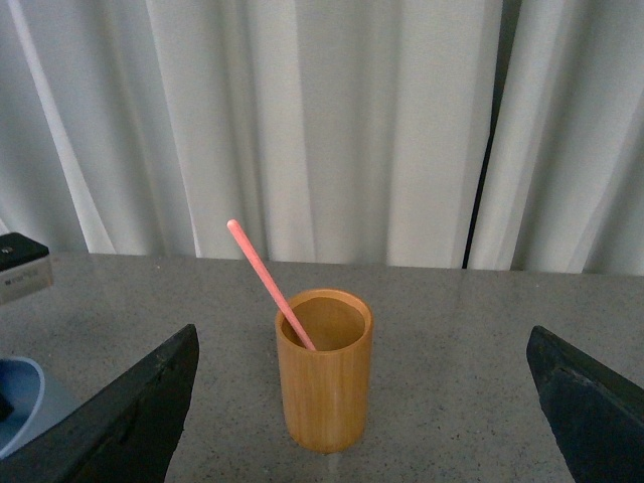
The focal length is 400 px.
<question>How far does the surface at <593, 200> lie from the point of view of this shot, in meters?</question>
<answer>It's about 0.533 meters away.</answer>
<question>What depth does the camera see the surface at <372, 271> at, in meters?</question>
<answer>The depth is 0.619 meters.</answer>
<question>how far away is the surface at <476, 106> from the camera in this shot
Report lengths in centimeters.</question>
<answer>The surface at <476, 106> sits about 49.0 centimeters away.</answer>
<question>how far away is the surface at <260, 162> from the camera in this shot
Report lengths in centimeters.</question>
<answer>58.6 centimeters or so.</answer>
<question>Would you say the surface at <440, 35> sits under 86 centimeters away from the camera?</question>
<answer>Yep.</answer>
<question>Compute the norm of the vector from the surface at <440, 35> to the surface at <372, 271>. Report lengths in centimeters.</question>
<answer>Around 32.9 centimeters.</answer>
